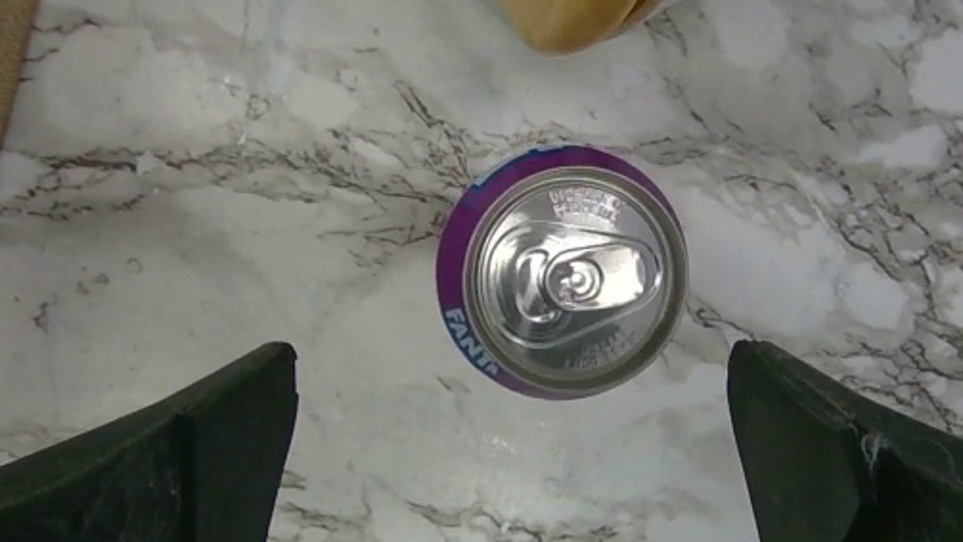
Input: How much lateral travel brings the tool tip in line with the can seen at (563, 253) (meters)?
Output: 0.011 metres right
Input: In the direction the gripper is pointing, how far off is the can seen at (563, 253) (meters)?
Output: 0.034 metres
